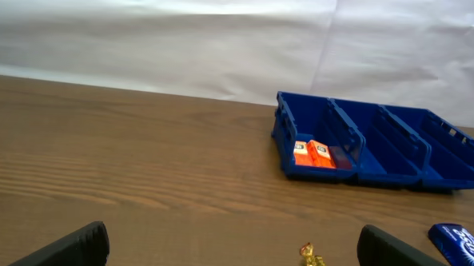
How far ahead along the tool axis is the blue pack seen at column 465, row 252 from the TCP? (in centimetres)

approx. 13.6 cm

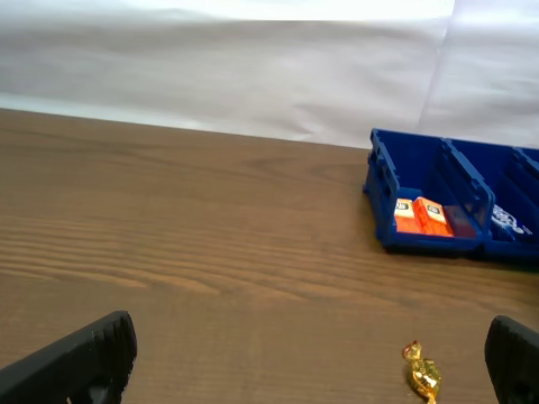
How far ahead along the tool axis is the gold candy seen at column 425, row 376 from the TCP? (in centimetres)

approx. 11.2 cm

